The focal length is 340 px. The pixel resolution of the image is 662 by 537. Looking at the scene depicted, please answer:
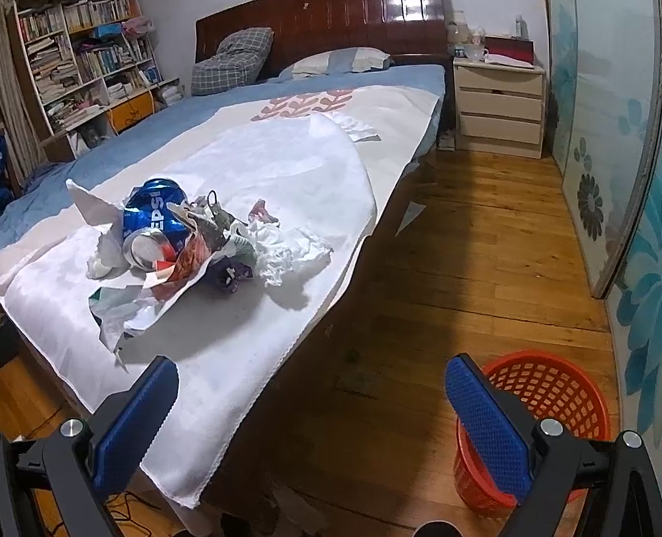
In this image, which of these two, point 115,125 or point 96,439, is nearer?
point 96,439

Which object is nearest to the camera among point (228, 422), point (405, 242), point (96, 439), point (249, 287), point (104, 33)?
point (96, 439)

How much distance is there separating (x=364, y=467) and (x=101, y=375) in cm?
54.6

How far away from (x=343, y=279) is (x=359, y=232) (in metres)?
0.067

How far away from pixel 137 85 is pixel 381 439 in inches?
112.91

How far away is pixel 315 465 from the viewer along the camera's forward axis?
24.03 inches

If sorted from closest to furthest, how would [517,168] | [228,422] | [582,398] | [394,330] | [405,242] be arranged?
1. [228,422]
2. [582,398]
3. [394,330]
4. [405,242]
5. [517,168]

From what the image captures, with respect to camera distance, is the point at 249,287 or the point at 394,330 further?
the point at 394,330

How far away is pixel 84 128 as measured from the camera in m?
1.657

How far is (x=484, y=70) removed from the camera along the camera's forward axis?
130.7 cm

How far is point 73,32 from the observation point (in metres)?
1.422

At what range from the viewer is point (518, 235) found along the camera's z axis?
1065 millimetres

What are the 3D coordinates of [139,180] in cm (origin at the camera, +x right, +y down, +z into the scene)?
(-48.8, -22.6, 74.3)

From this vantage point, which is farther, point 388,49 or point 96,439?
point 388,49

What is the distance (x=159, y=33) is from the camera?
2.054 metres

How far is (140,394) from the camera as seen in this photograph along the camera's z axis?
7.8cm

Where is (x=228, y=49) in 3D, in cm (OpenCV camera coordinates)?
(-63.7, -140.7, 175.4)

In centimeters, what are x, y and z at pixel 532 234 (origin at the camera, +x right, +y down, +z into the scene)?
(73.2, -12.2, 106.1)

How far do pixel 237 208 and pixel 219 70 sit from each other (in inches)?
67.95

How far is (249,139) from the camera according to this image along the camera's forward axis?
2.610 ft

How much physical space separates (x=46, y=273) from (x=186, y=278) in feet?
1.119

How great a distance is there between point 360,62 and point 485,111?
0.676 meters

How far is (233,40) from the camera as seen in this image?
174.0 cm
